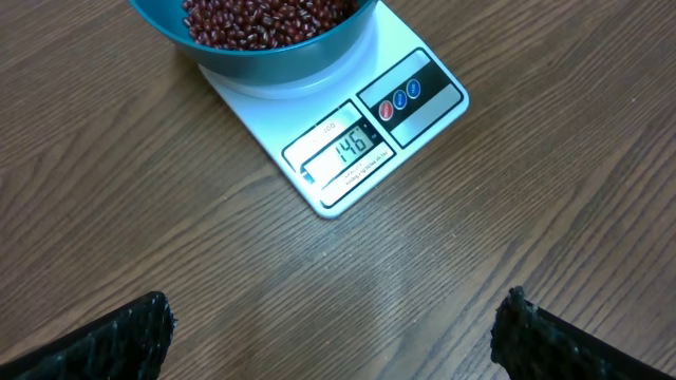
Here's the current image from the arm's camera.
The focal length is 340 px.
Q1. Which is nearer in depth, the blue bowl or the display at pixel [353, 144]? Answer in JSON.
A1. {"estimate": "blue bowl"}

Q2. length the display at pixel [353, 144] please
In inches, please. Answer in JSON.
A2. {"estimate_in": 2.0}

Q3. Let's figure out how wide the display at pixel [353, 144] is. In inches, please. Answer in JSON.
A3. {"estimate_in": 0.9}

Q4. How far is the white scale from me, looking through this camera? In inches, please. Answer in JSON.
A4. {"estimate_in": 10.1}

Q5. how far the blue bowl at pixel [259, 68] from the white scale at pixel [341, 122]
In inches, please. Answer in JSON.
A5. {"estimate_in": 3.1}

